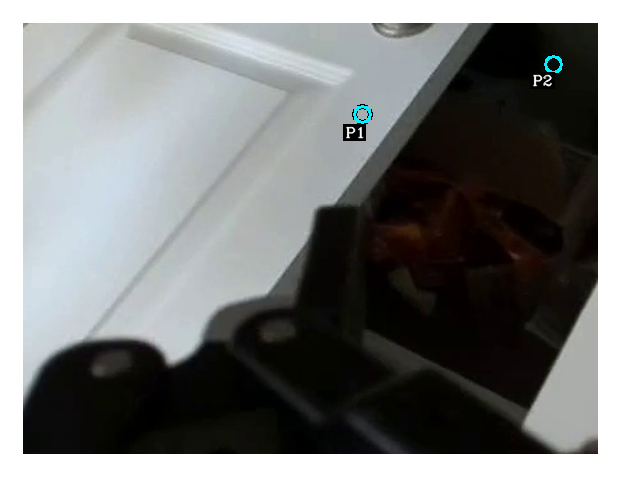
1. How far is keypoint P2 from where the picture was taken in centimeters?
159.5cm
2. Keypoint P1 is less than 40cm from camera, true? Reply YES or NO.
NO
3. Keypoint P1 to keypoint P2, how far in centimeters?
86.1cm
